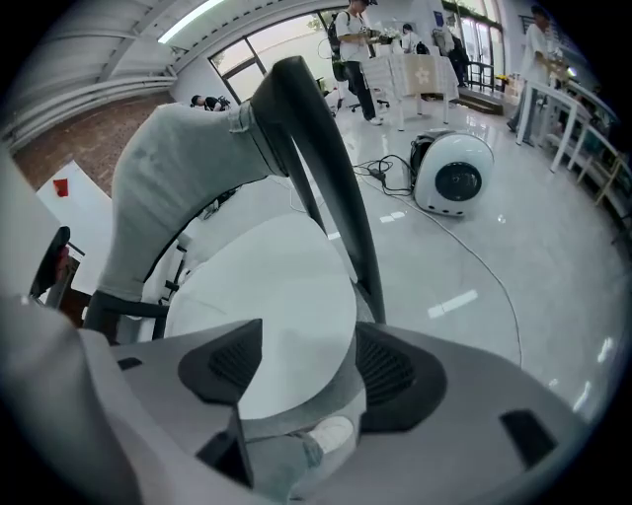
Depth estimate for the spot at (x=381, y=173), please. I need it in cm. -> 83.4 cm
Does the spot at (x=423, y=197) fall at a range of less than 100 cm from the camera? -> Yes
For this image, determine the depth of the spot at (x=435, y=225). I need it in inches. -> 21.5 in
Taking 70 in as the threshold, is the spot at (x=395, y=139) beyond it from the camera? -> No
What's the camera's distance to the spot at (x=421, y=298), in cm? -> 44.9 cm
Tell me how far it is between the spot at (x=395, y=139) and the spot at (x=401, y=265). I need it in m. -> 1.267 m
